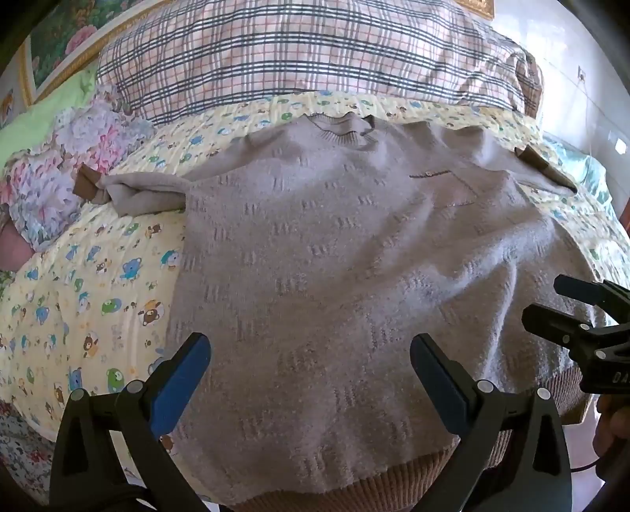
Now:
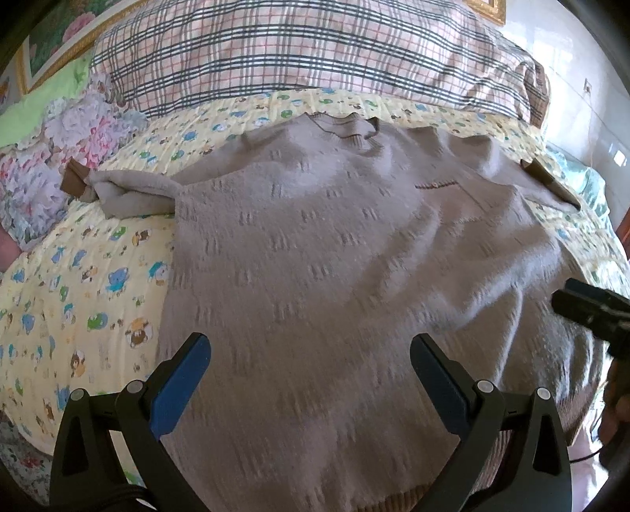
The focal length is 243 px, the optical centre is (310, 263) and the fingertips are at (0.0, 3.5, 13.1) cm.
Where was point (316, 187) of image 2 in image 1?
[315, 180]
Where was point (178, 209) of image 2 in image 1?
[189, 202]
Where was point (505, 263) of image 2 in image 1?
[496, 238]
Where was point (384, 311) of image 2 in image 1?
[378, 281]
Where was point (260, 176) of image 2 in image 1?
[263, 171]
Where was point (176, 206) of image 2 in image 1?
[186, 200]
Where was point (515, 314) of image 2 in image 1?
[509, 284]
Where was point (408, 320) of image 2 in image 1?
[400, 287]
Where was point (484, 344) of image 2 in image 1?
[477, 311]
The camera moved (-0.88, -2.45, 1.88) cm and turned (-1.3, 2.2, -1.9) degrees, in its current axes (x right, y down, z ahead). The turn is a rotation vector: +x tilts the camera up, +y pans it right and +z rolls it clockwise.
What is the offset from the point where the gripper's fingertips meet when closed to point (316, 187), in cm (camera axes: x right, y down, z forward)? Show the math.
In image 1: (315, 180)
Lens distortion: too large to triangulate
Depth ≈ 27.7 cm
Right of the camera ≈ 0.7 cm
Down from the camera ≈ -8.9 cm
From the fingertips = (right, down, depth) - fingertips = (0.7, -8.9, 27.7) - (0.0, 3.5, 13.1) = (0.7, -12.4, 14.6) cm
Would closing now pinch that exact spot? no
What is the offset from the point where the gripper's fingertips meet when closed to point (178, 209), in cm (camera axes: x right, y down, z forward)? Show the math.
In image 1: (189, 202)
Lens distortion: too large to triangulate
Depth ≈ 23.0 cm
Right of the camera ≈ -14.2 cm
Down from the camera ≈ -5.8 cm
From the fingertips = (right, down, depth) - fingertips = (-14.2, -5.8, 23.0) - (0.0, 3.5, 13.1) = (-14.2, -9.3, 9.9) cm
Would closing now pinch that exact spot? no
